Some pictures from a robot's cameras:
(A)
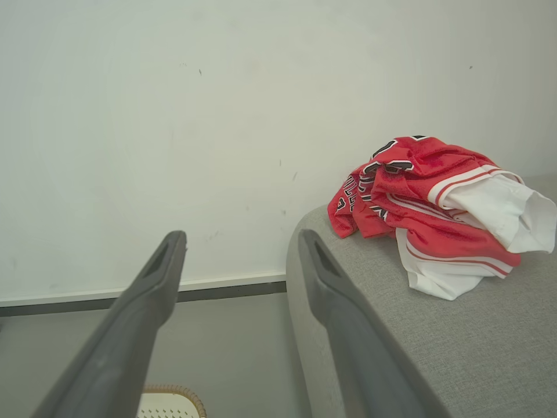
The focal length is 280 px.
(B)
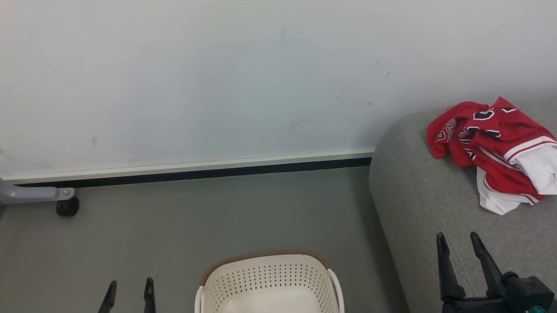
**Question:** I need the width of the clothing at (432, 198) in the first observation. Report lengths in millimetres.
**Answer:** 186

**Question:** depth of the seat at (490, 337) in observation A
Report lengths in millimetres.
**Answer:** 245

